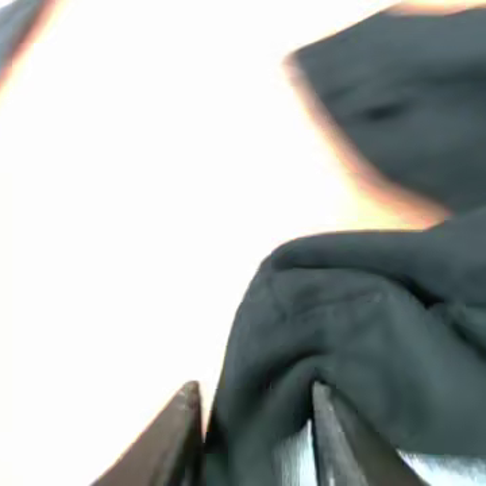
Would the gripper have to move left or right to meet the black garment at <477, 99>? right
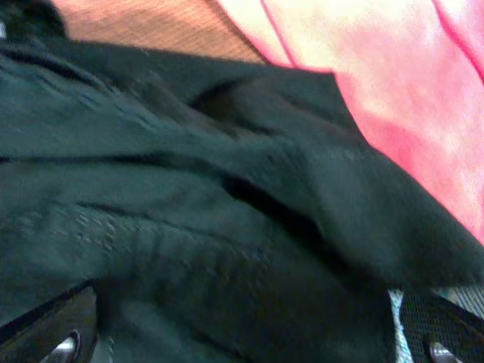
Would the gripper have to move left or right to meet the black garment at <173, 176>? left
